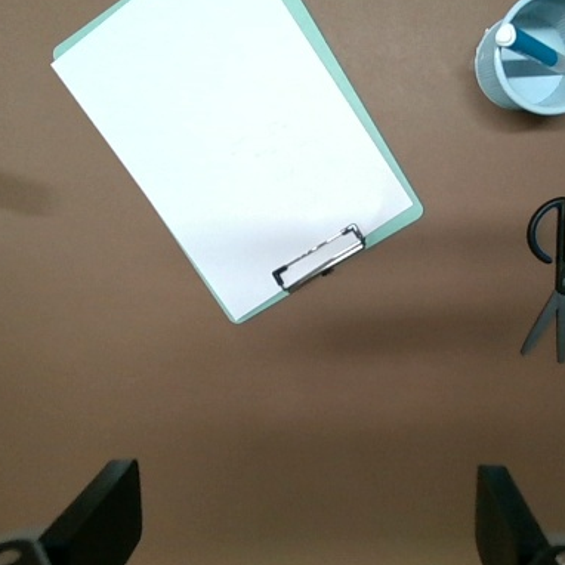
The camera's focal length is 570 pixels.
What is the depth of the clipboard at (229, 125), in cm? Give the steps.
True size ≈ 22.2 cm
Edge pixels: (136, 181), (337, 62)
Size in pixels = sqrt((337 - 136)^2 + (181 - 62)^2) = 234 px
Distance = focal length * true size / size in pixels = 570 * 22.2 / 234 = 54.1 cm
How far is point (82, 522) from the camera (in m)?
0.12
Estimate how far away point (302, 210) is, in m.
0.55
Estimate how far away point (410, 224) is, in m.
0.55
